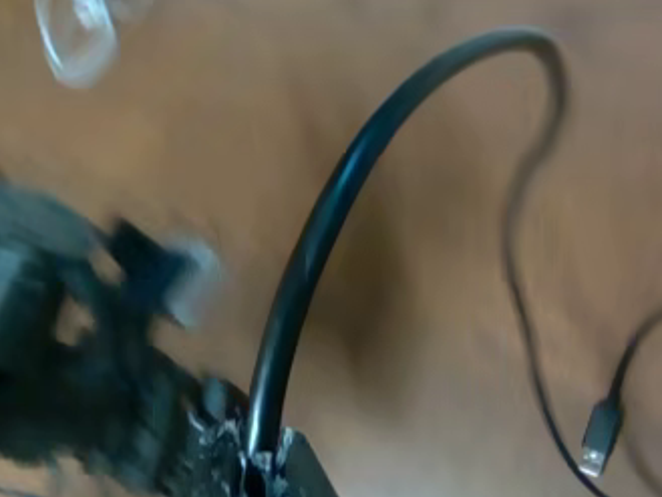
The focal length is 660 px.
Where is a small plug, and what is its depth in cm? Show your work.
Pixel: (604, 417)
Opposite edges: (587, 473), (614, 399)
Size in the image = √((614 − 587)² + (473 − 399)²) = 79 px
Actual size ≈ 4.7 cm
Depth = focal length × actual size ÷ size in the image = 660 × 4.7 ÷ 79 = 39.3 cm
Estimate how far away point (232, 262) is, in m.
0.567
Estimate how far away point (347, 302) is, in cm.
50.0
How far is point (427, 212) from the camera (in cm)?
49.0
